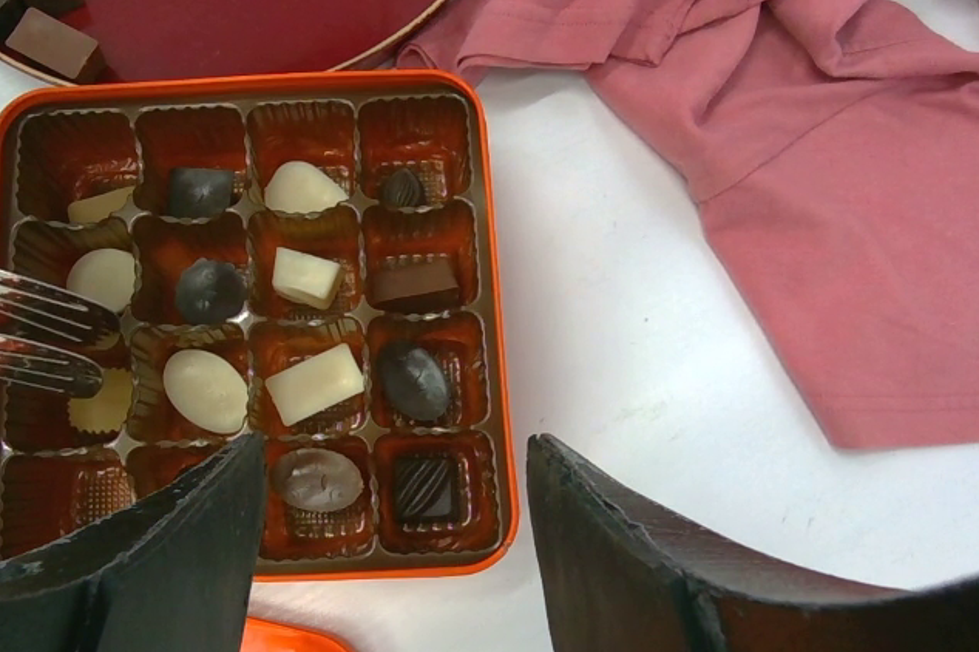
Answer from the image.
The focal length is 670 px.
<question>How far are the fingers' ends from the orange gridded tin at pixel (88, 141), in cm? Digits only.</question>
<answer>20.2</answer>
